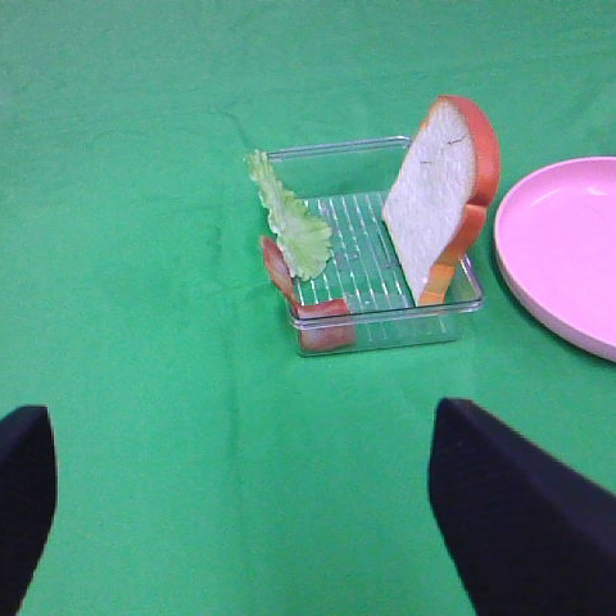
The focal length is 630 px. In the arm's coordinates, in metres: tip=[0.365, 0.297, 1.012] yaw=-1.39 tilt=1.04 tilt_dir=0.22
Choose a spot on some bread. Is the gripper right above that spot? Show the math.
Bread: pixel (435, 208)
Going straight down, the gripper lands: below the image
Gap right in the image ≈ 0.131 m
Gap up in the image ≈ 0.274 m
Image right, in the arm's axes = (cos(yaw), sin(yaw)) = (cos(-1.39), sin(-1.39)) = (0.180, -0.984)
Image up, in the arm's axes = (-sin(yaw), cos(yaw)) = (0.984, 0.180)
Move = gap right · image right + gap up · image up = 0.131 · (0.180, -0.984) + 0.274 · (0.984, 0.180) = (0.293, -0.080) m
Target = tip + move = (0.365, 0.297) + (0.293, -0.080) = (0.658, 0.217) m
Distance to move = √(0.293² + (-0.080)²) = 0.304 m
Lined up (within 0.02 m)? 0.304 ≥ 0.02, so no
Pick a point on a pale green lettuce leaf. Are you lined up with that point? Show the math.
Pale green lettuce leaf: pixel (303, 234)
Going straight down, the gripper lands: below the image
Gap right in the image ≈ 0.043 m
Gap up in the image ≈ 0.317 m
Image right, in the arm's axes = (cos(yaw), sin(yaw)) = (cos(-1.39), sin(-1.39)) = (0.180, -0.984)
Image up, in the arm's axes = (-sin(yaw), cos(yaw)) = (0.984, 0.180)
Move = gap right · image right + gap up · image up = 0.043 · (0.180, -0.984) + 0.317 · (0.984, 0.180) = (0.320, 0.015) m
Target = tip + move = (0.365, 0.297) + (0.320, 0.015) = (0.685, 0.312) m
Distance to move = √(0.320² + 0.015²) = 0.320 m
Lined up (within 0.02 m)? 0.320 ≥ 0.02, so no
